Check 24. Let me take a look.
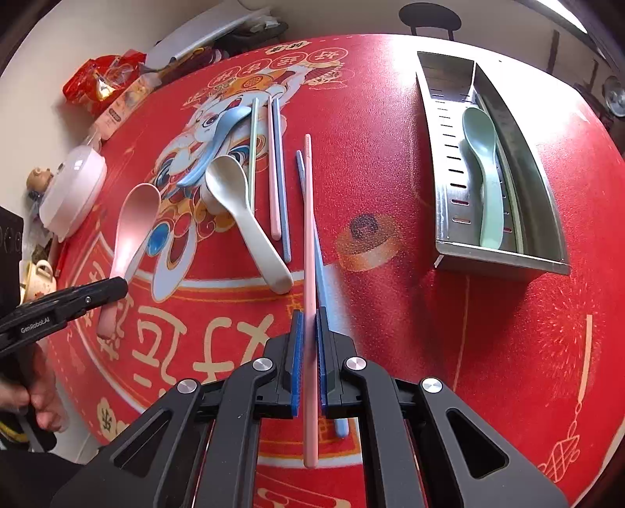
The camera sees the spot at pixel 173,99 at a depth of 41cm.
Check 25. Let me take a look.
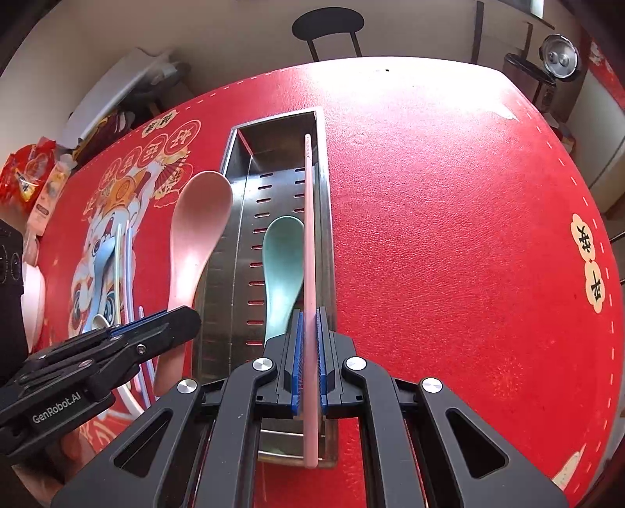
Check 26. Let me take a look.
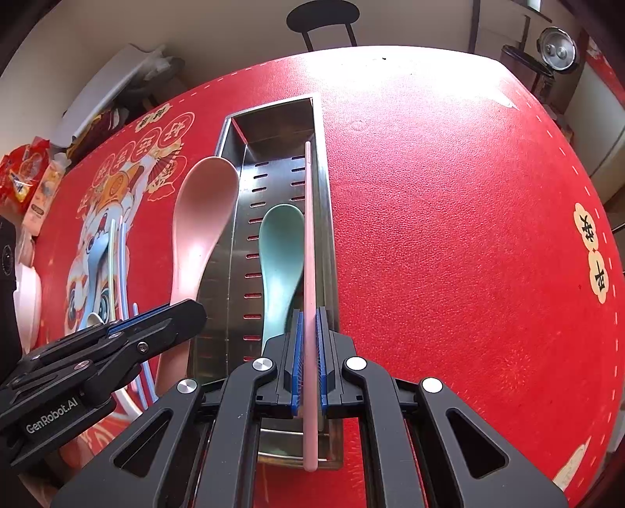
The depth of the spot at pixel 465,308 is 14cm.
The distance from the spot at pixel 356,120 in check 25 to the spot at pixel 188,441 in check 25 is 30cm.
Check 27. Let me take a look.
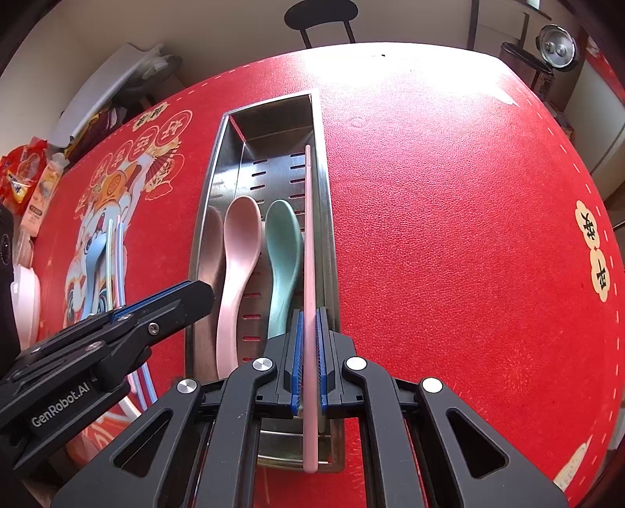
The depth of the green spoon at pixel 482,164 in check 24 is 15cm.
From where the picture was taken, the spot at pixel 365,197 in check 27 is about 18cm away.
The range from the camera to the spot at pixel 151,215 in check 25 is 26cm.
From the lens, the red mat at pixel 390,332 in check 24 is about 14cm away.
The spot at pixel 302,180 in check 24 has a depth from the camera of 19cm.
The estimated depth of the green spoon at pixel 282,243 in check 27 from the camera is 16cm.
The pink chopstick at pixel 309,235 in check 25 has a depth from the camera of 14cm.
